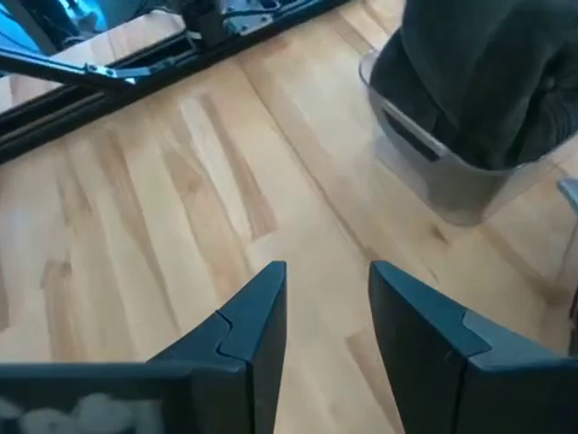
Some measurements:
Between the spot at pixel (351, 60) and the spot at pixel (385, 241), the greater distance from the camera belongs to the spot at pixel (351, 60).
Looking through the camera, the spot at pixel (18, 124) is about fifty-five centimetres away.
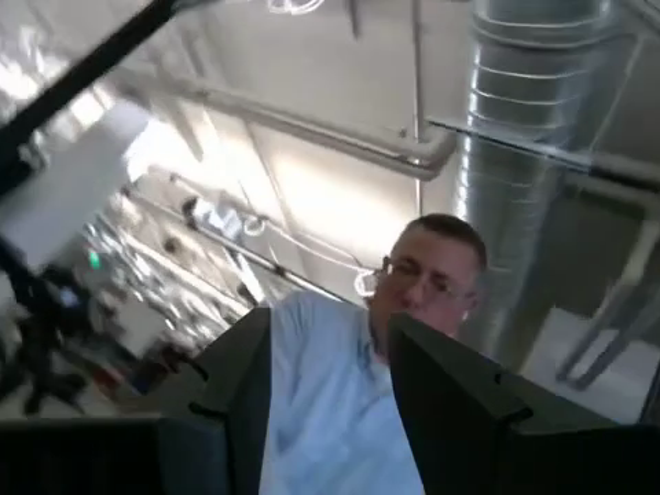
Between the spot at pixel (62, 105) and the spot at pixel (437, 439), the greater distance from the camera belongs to the spot at pixel (62, 105).
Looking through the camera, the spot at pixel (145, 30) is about seventy centimetres away.
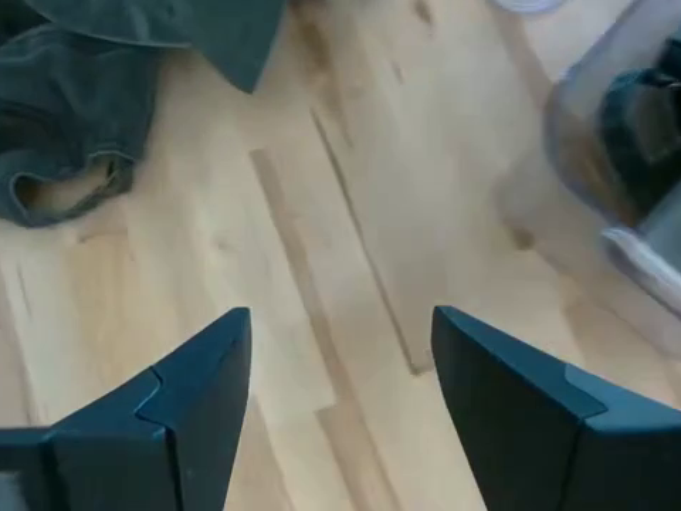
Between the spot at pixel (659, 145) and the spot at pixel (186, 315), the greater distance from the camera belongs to the spot at pixel (186, 315).
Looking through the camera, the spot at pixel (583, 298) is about twenty-seven centimetres away.
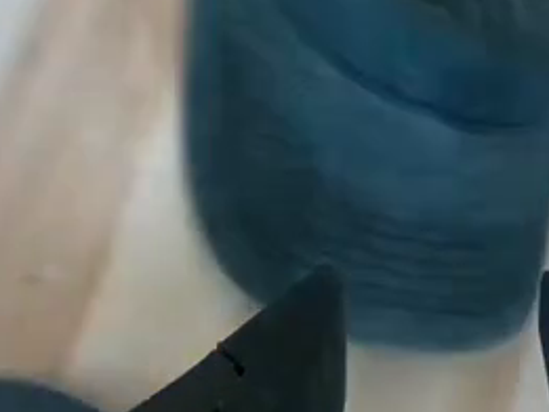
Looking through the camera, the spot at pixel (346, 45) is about twenty-one centimetres away.
